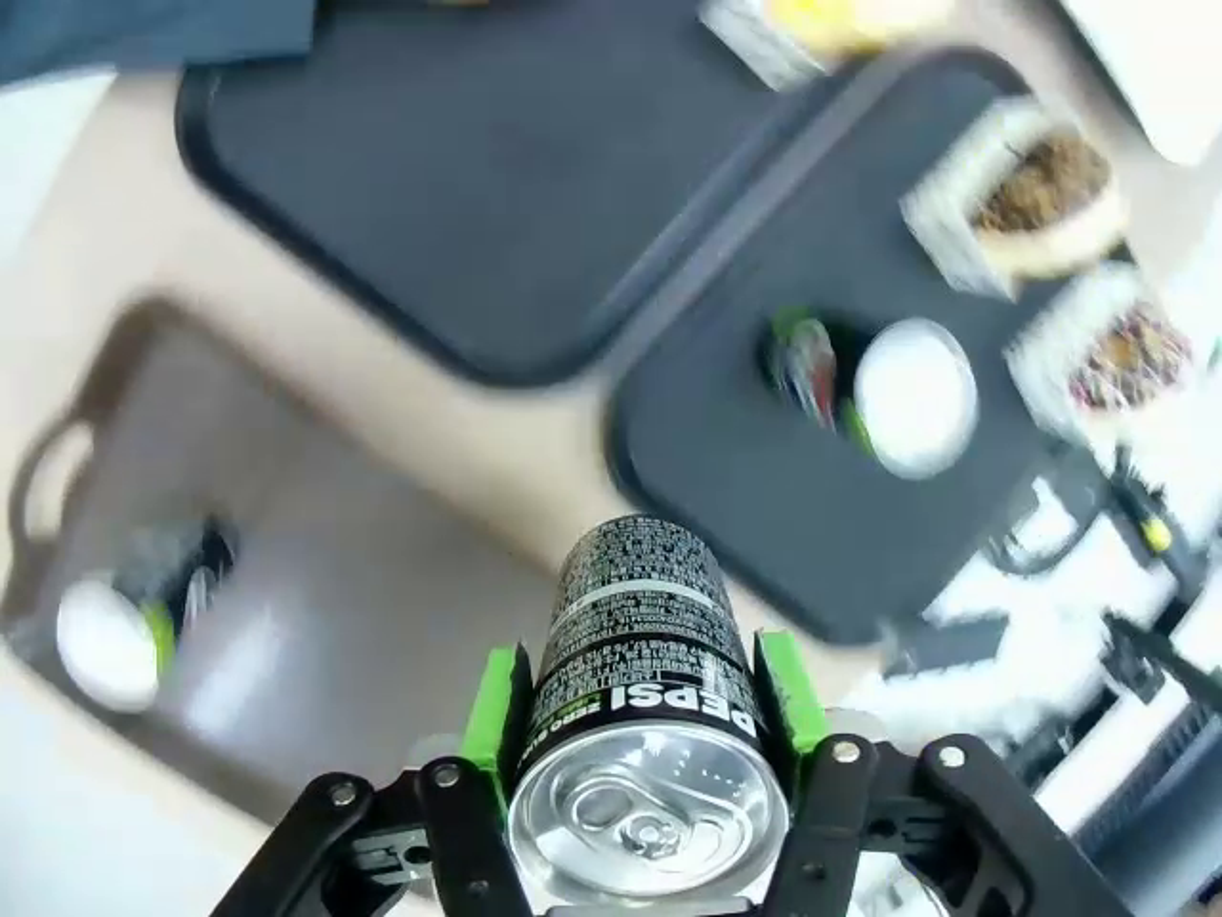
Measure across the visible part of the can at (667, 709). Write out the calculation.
True span ≈ 3.9 cm
Opposite edges: (533, 709), (758, 709)
Apparent span = 758 − 533 = 225 px
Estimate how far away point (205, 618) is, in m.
0.35
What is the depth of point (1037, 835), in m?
0.07
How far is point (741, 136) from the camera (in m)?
0.31
